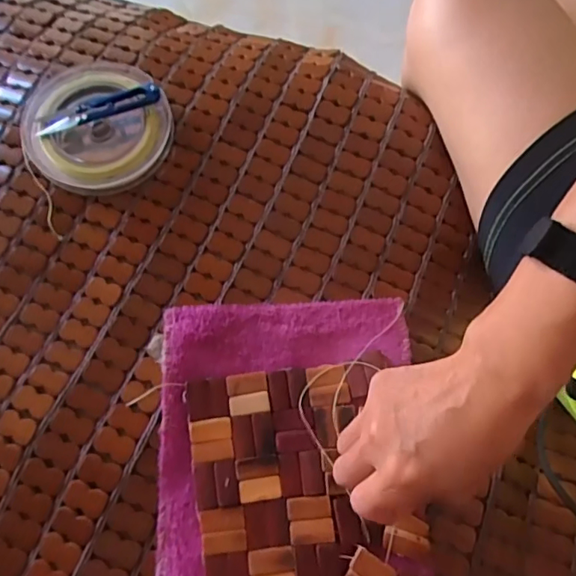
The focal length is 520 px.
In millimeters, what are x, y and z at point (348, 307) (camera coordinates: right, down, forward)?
(45, 15, 390)

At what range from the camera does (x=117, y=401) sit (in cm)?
36.5

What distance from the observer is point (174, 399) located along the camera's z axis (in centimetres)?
35.8

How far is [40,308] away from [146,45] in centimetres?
25.3

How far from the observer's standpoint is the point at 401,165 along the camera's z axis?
0.432 meters

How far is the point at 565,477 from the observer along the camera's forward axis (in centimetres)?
37.4

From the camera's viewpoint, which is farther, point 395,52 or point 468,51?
point 395,52

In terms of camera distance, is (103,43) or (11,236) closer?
(11,236)

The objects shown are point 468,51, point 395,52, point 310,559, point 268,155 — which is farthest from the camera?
point 395,52

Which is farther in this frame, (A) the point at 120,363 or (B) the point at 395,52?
(B) the point at 395,52

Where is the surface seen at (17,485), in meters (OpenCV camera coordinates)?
(-0.178, 0.130, 0.345)

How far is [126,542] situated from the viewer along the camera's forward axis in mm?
336

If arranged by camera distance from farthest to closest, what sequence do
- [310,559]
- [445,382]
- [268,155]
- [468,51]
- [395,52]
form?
[395,52], [268,155], [468,51], [310,559], [445,382]

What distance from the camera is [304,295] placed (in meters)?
0.400

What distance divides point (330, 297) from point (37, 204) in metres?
0.240

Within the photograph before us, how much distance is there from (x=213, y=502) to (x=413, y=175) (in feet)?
0.955

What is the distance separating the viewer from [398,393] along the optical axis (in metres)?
0.303

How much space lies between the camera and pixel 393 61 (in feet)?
3.017

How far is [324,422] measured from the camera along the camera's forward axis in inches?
14.08

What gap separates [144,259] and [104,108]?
12.7cm

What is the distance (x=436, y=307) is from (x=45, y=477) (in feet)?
0.993

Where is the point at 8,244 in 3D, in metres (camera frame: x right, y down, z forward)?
(-0.213, -0.033, 0.399)

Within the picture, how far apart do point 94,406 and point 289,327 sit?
0.147 meters
